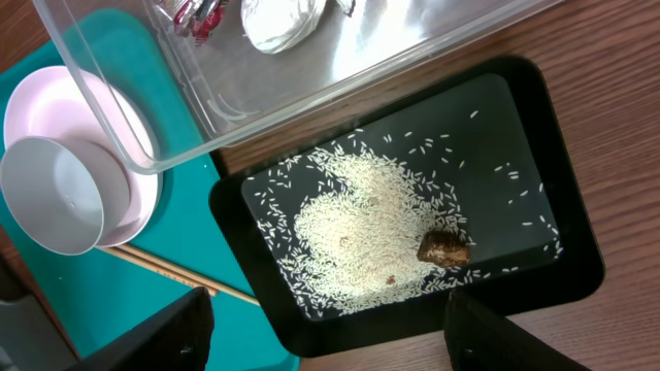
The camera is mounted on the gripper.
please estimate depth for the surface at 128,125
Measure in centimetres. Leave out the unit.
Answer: 23.0
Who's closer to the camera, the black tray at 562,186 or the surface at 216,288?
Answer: black tray at 562,186
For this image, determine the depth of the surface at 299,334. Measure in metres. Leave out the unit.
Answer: 0.338
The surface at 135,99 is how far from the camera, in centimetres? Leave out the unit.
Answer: 32.4
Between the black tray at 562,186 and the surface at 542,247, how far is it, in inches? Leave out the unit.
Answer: 2.4
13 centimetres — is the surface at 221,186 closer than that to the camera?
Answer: No.
